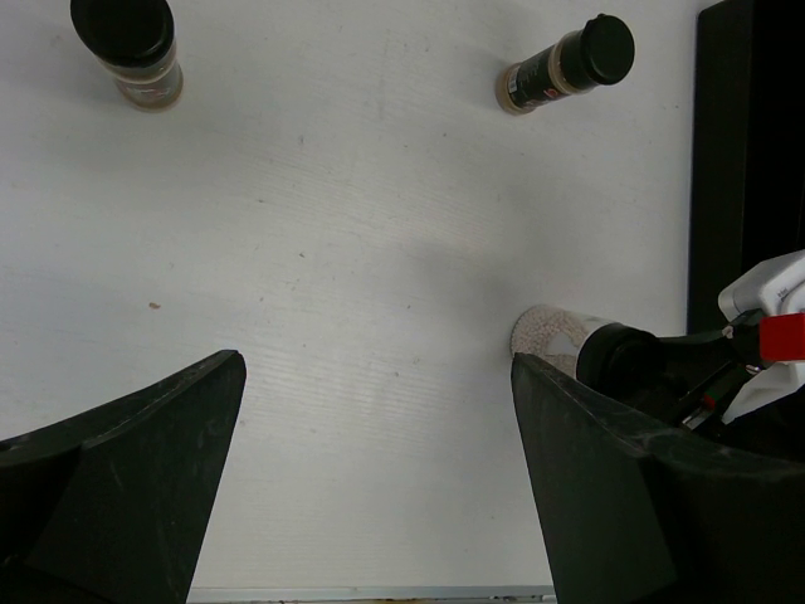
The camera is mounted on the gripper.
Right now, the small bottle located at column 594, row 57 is 26.3 centimeters from the gripper tips.
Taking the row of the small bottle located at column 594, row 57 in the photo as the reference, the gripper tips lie below it.
